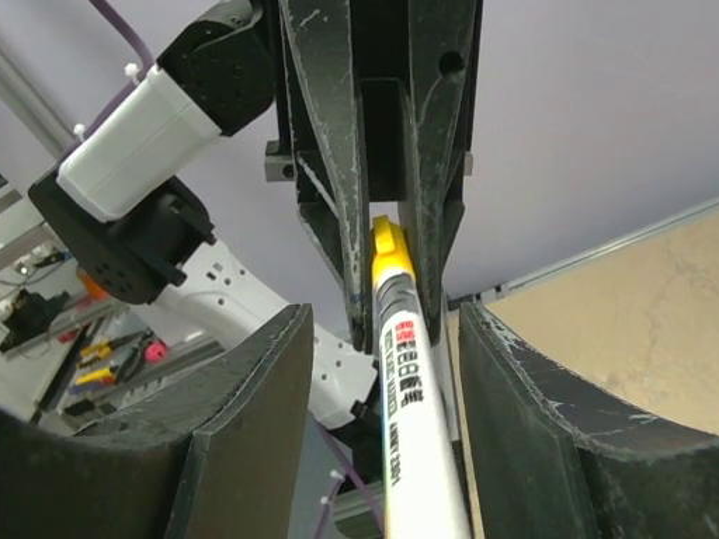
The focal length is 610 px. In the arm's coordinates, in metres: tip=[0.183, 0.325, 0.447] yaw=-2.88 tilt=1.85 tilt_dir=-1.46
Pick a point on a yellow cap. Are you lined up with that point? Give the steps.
Yellow cap: pixel (393, 258)
Spot straight below the gripper: (382, 318)
Offset right in the image ~ 0.002 m
Offset up in the image ~ 0.024 m
Image right, in the arm's axes = (cos(yaw), sin(yaw)) = (cos(-2.88), sin(-2.88)) = (-0.966, -0.259)
Image up, in the arm's axes = (-sin(yaw), cos(yaw)) = (0.259, -0.966)
Move = offset right * image right + offset up * image up = 0.002 * (-0.966, -0.259) + 0.024 * (0.259, -0.966) = (0.004, -0.024) m
New position = tip + move = (0.183, 0.325) + (0.004, -0.024) = (0.187, 0.301) m
Distance to move = sqrt(0.004**2 + (-0.024)**2) = 0.024 m
Lined up (within 0.02 m)? 0.024 >= 0.02, so no
